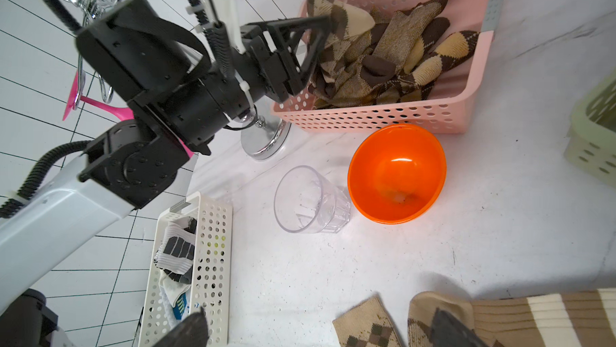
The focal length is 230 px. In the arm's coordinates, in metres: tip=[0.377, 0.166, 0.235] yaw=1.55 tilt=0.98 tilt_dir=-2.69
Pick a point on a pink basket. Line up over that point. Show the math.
Pink basket: at (443, 114)
Spot straight below the gripper: (419, 305)
Gap right in the picture ≈ 0.057 m
Gap up in the picture ≈ 0.175 m
Picture right, in the arm's axes = (cos(yaw), sin(yaw)) = (cos(1.55), sin(1.55)) = (0.021, 1.000)
Picture up, in the arm's axes = (-sin(yaw), cos(yaw)) = (-1.000, 0.021)
Move = gap right × picture right + gap up × picture up = 0.057 × (0.021, 1.000) + 0.175 × (-1.000, 0.021) = (-0.174, 0.061) m
New position = tip + move = (0.377, 0.166) + (-0.174, 0.061) = (0.203, 0.227) m
Distance to move = √((-0.174)² + 0.061²) = 0.184 m
Lined up to begin with (within 0.02 m)? 0.184 ≥ 0.02, so no
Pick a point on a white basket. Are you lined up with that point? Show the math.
White basket: at (212, 265)
Spot straight below the gripper: (419, 305)
Gap right in the picture ≈ -0.377 m
Gap up in the picture ≈ 0.055 m
Picture right, in the arm's axes = (cos(yaw), sin(yaw)) = (cos(1.55), sin(1.55)) = (0.021, 1.000)
Picture up, in the arm's axes = (-sin(yaw), cos(yaw)) = (-1.000, 0.021)
Move = gap right × picture right + gap up × picture up = -0.377 × (0.021, 1.000) + 0.055 × (-1.000, 0.021) = (-0.063, -0.376) m
New position = tip + move = (0.377, 0.166) + (-0.063, -0.376) = (0.314, -0.210) m
Distance to move = √((-0.063)² + (-0.376)²) = 0.381 m
Lined up (within 0.02 m)? 0.381 ≥ 0.02, so no
